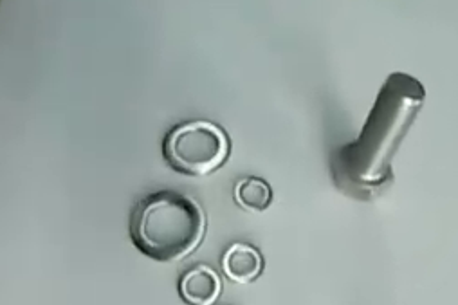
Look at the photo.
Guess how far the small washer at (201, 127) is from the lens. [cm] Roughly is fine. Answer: 21 cm
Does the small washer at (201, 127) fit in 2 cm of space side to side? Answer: No
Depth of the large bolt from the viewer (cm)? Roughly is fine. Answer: 17 cm
